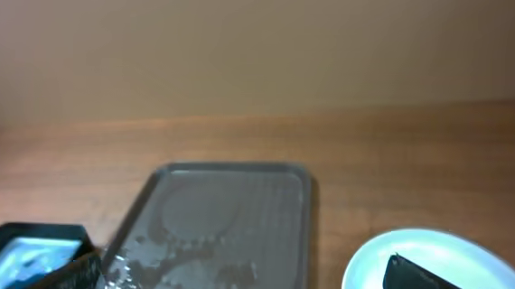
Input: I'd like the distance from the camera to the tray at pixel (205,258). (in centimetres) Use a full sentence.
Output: The tray at pixel (205,258) lies at roughly 41.2cm from the camera.
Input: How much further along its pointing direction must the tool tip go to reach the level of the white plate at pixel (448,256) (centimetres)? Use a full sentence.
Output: The forward offset of the white plate from the gripper's fingertips along the approach axis is 19.7cm.
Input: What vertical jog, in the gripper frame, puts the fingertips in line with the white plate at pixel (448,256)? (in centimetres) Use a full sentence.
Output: For the arm to point straight at the white plate at pixel (448,256), its up/down shift in gripper coordinates is 17.4cm down.
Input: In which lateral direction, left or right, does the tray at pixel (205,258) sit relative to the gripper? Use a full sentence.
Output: Compared with the jaws, the tray at pixel (205,258) is off to the left.
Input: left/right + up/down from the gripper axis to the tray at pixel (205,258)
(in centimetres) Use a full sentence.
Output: In the gripper frame, pointing the fingers straight at the tray at pixel (205,258) calls for a shift of 5.6cm to the left and 22.4cm down.
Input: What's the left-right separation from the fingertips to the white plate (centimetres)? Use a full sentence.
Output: The left/right gap between the gripper fingers and the white plate measures 24.2cm to the right.
